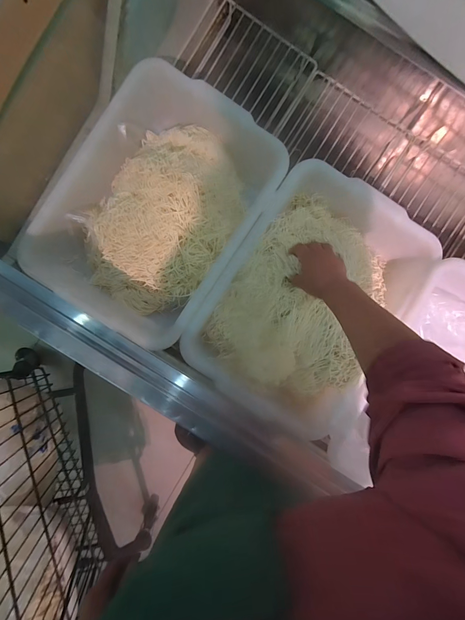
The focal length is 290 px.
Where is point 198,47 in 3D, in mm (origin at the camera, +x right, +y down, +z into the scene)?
(-86, -659, 727)

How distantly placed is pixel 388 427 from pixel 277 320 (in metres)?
0.328

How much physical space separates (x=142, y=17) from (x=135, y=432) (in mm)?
1333

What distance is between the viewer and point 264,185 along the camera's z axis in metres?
0.622

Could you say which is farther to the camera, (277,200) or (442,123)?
(442,123)

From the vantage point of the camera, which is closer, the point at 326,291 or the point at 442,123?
the point at 326,291

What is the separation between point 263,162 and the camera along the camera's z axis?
1.984ft

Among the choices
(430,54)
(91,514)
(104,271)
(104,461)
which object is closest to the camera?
(430,54)

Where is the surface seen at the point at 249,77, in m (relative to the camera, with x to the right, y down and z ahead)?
(0.041, -0.569, 0.710)

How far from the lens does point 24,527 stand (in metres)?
0.599

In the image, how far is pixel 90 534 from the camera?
0.809m

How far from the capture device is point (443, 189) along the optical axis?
776 mm

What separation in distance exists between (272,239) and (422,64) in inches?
14.19

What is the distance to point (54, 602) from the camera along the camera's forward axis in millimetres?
634

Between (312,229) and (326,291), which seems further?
(312,229)

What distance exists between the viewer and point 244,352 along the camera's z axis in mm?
600

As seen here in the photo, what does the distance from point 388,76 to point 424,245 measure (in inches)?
18.01

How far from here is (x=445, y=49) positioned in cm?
42.5

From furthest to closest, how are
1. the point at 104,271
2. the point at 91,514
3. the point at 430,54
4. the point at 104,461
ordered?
the point at 104,461 > the point at 91,514 > the point at 104,271 > the point at 430,54

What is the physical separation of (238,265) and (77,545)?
0.818 m

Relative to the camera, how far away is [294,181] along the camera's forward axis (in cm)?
63.1

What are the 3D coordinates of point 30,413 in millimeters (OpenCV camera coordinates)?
(-468, 240, 672)

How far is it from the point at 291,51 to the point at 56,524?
1.277m
